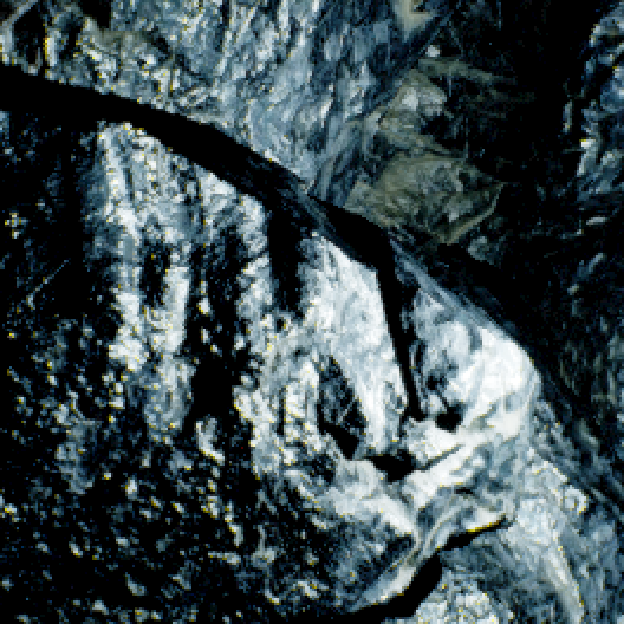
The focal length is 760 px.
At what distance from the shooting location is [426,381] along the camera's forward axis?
4.12m

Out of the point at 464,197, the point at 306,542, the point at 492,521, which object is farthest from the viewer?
the point at 464,197

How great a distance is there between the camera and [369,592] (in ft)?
13.1

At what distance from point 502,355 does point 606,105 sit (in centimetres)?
456

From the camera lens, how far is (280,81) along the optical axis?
469 centimetres

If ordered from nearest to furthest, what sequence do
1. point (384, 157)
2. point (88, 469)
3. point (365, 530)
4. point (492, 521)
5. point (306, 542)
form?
point (88, 469) → point (306, 542) → point (365, 530) → point (492, 521) → point (384, 157)

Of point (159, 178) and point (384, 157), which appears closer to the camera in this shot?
point (159, 178)

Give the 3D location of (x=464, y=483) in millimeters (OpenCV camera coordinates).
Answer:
(935, 1015, 4579)

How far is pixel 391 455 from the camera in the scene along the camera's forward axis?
13.4 feet

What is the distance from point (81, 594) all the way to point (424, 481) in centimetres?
202

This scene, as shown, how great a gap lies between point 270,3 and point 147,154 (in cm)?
184

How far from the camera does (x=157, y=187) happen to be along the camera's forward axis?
9.80 ft

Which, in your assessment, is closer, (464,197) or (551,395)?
(551,395)

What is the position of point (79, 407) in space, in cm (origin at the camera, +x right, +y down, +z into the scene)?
(-79, 32, 278)

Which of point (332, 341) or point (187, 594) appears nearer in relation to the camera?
point (187, 594)

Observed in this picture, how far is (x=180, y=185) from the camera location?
10.1 ft

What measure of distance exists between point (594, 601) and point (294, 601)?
13.4ft

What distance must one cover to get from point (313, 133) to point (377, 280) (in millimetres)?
1525

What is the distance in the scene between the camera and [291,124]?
16.3ft

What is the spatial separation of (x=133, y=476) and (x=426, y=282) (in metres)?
2.14

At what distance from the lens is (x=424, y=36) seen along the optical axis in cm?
591

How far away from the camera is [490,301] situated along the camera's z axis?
7979mm

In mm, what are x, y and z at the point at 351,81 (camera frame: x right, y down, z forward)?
(294, -1655, 5280)
